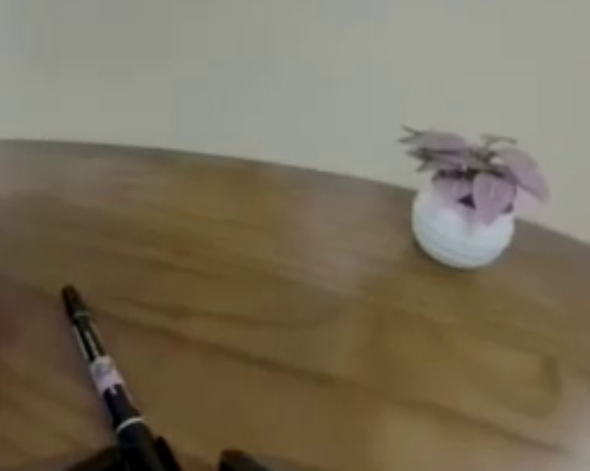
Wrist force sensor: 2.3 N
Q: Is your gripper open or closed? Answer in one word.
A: Open
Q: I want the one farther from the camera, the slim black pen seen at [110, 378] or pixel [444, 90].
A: pixel [444, 90]
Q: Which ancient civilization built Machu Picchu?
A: Machu Picchu was built by the Inca in the 15th century.
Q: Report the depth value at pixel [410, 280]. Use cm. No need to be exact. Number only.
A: 21
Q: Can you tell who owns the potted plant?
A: No, I can't tell who owns the plant from a photo.
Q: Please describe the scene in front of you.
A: I see a brown wooden tabletop with a curved far edge against a plain pale wall. A small plant with pinkish leaves sits in a round white pot on the right, and a mostly black pen is at the lower left. Dark shapes that look like parts of my gripper show at the bottom edge.
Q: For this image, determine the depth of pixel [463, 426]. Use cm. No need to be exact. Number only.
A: 13
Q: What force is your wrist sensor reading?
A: 2.3 N
